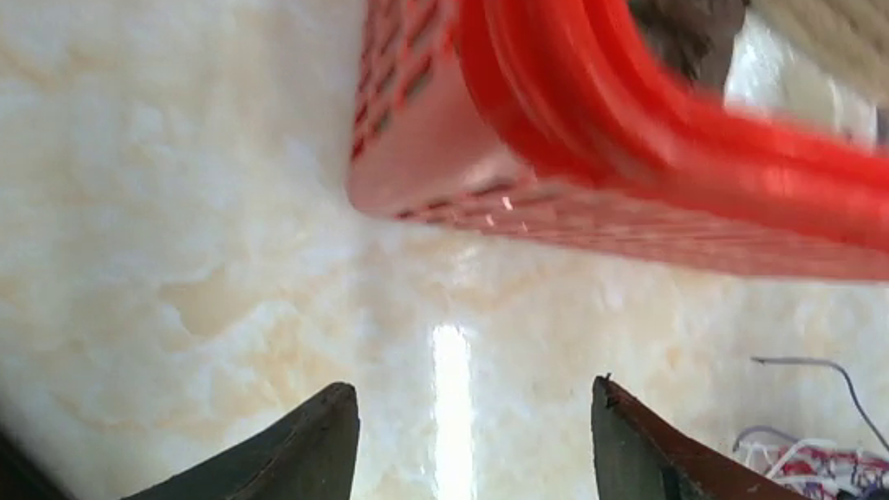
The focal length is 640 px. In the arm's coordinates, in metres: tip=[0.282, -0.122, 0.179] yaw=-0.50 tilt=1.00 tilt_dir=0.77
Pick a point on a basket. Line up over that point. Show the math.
Basket: at (518, 114)
Spot straight below the gripper: (327, 376)
Error right in the picture ~ -0.023 m (measured parallel to the ground, though from here the point appears right of the landing spot)
Error up in the picture ~ 0.041 m
Picture right, in the arm's axes = (cos(yaw), sin(yaw)) = (cos(-0.50), sin(-0.50)) = (0.878, -0.479)
Picture up, in the arm's axes = (-sin(yaw), cos(yaw)) = (0.479, 0.878)
Move = error right * picture right + error up * picture up = -0.023 * (0.878, -0.479) + 0.041 * (0.479, 0.878) = (-0.001, 0.047) m
Target = tip + move = (0.282, -0.122) + (-0.001, 0.047) = (0.281, -0.075) m
Distance to move = sqrt((-0.001)**2 + 0.047**2) = 0.047 m
Lined up already (within 0.02 m)? 0.047 >= 0.02, so no
